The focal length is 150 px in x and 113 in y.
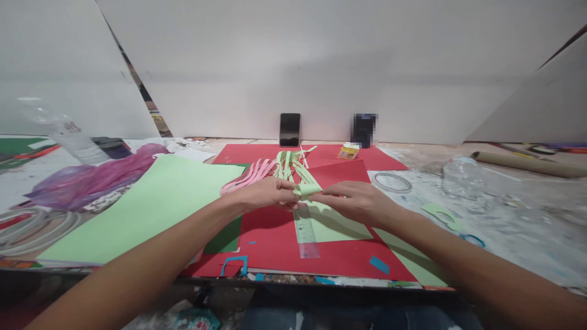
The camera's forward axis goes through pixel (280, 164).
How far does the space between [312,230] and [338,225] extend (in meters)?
0.05

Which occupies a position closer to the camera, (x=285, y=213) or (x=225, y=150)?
(x=285, y=213)

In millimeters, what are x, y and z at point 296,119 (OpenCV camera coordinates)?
(60, -221, 536)

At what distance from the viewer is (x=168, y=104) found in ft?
1.79

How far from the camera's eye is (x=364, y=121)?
517 mm

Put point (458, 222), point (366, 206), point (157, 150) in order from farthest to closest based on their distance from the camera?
point (157, 150) → point (458, 222) → point (366, 206)

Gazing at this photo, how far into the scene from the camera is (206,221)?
192 mm

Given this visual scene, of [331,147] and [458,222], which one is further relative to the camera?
[331,147]

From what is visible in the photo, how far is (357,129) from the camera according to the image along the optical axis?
0.53 metres

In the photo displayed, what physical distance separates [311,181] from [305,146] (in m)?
0.26

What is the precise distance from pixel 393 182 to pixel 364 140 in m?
0.24

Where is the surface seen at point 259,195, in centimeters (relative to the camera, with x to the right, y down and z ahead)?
(-3.0, 6.1, 21.1)

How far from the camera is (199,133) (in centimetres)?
63.5

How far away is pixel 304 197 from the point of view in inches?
10.28

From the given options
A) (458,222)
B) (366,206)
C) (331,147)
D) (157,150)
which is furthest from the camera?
(331,147)

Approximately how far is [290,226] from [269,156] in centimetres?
31.9

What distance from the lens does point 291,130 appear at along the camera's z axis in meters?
0.55

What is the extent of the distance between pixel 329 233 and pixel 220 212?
19.4 cm

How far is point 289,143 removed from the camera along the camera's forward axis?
1.837ft

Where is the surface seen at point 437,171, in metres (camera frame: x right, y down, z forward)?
(0.472, 0.029, 0.435)

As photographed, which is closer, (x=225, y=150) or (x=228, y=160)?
(x=228, y=160)

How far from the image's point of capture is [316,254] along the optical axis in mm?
225

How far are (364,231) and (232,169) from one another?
355 millimetres
